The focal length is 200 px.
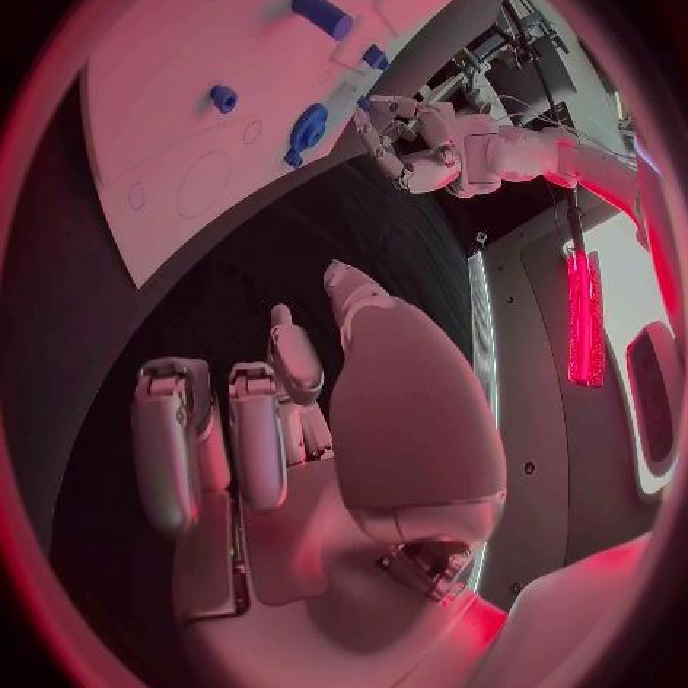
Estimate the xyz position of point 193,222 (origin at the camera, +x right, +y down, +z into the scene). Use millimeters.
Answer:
(-163, -106, 159)

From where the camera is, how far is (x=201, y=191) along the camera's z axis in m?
0.14

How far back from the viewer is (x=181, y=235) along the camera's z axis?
15.4 centimetres

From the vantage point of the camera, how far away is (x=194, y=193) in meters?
0.13

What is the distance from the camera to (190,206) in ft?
0.46

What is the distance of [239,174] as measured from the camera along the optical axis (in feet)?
0.57

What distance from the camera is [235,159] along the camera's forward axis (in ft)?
0.49

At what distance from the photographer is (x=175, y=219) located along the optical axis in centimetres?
13.1

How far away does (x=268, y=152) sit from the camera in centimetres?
18.5

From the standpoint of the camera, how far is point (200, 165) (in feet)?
0.38

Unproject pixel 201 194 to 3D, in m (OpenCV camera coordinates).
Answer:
(-0.141, -0.120, 0.143)
